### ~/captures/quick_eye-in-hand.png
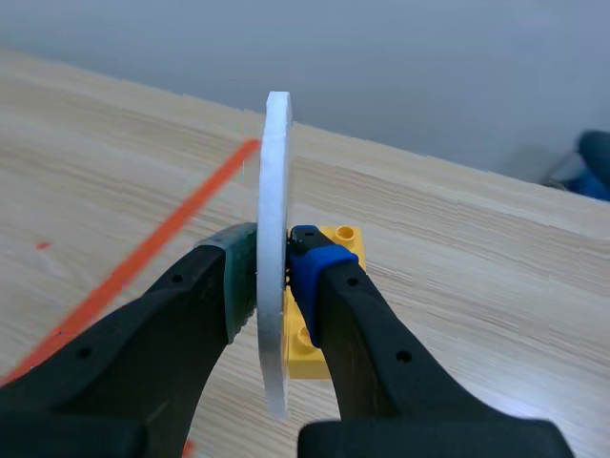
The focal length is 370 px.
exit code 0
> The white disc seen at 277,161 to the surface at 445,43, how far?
Approximately 1029 mm
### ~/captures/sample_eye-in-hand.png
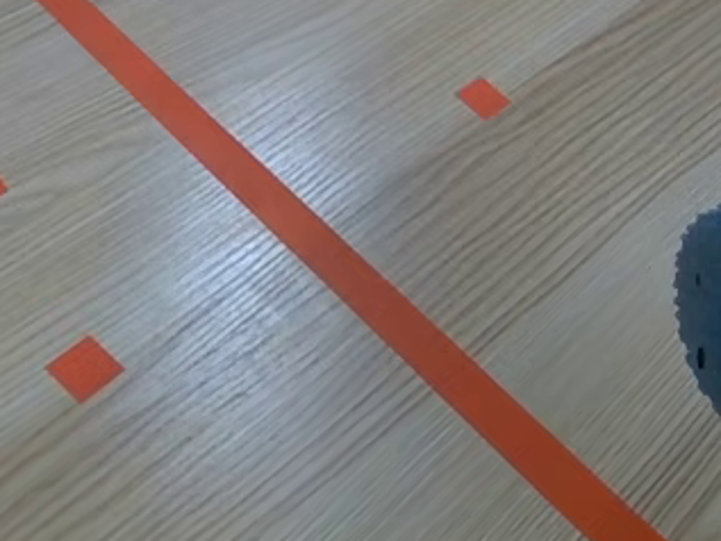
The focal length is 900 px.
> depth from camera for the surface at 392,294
Approximately 347 mm
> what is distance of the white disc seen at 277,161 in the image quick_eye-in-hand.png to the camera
Approximately 95 mm
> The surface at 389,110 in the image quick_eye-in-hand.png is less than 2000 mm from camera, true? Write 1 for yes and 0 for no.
1
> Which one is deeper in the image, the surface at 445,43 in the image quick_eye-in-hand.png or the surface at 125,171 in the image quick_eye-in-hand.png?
The surface at 445,43 in the image quick_eye-in-hand.png
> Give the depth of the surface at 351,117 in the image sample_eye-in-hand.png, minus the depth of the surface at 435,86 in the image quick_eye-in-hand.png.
-639 mm
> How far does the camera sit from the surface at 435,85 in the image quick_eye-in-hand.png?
Approximately 1028 mm
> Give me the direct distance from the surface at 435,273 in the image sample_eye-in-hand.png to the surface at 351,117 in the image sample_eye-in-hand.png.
Approximately 84 mm
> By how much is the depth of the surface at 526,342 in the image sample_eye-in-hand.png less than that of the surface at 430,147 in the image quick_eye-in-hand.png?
846 mm
